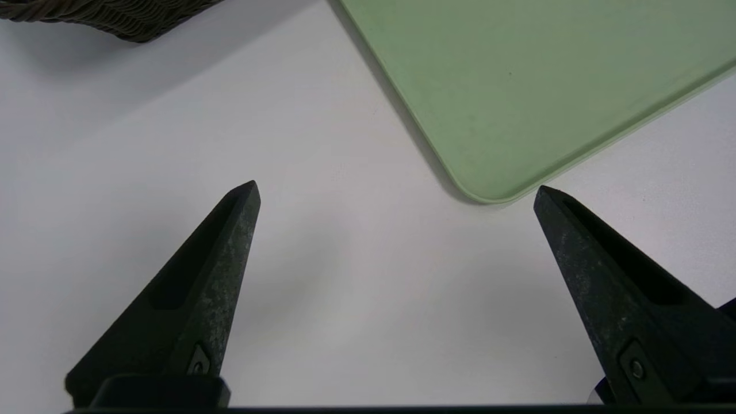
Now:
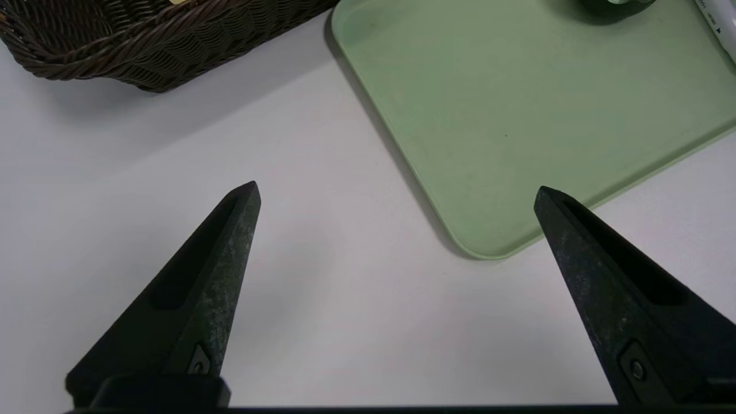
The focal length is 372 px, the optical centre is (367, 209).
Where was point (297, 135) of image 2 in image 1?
[289, 82]
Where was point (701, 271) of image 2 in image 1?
[715, 209]
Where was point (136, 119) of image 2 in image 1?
[118, 72]
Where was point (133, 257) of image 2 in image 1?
[127, 216]
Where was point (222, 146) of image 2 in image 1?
[211, 97]
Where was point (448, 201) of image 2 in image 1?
[451, 146]
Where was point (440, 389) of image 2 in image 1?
[446, 336]
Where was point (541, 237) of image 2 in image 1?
[549, 178]
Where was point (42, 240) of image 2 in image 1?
[32, 203]
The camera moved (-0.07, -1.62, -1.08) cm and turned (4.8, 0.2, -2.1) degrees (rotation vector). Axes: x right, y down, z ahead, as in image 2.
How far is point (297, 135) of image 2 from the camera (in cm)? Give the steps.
Same point in image 1: (289, 82)
Lens distortion: small
Without the rotation = (289, 82) rotated by (-4.8, -0.2, 2.1) degrees = (294, 113)
Parallax in y = 113 - 135 = -22 px
Pixels from centre = 113 - 209 = -96 px
Depth = (focal length × move down - pixels from centre × move ahead) / parallax = (372 × (-1.62) - (-96) × (-1.08)) / (-22) = (-602.64 - 103.68) / (-22) = -706.32 / (-22) = 32.1 cm
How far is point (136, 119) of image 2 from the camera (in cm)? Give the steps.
Same point in image 1: (118, 72)
Lens distortion: small
Without the rotation = (118, 72) rotated by (-4.8, -0.2, 2.1) degrees = (128, 97)
Parallax in y = 97 - 119 = -22 px
Pixels from centre = 97 - 209 = -112 px
Depth = (focal length × move down - pixels from centre × move ahead) / parallax = (372 × (-1.62) - (-112) × (-1.08)) / (-22) = (-602.64 - 120.96) / (-22) = -723.6 / (-22) = 32.9 cm
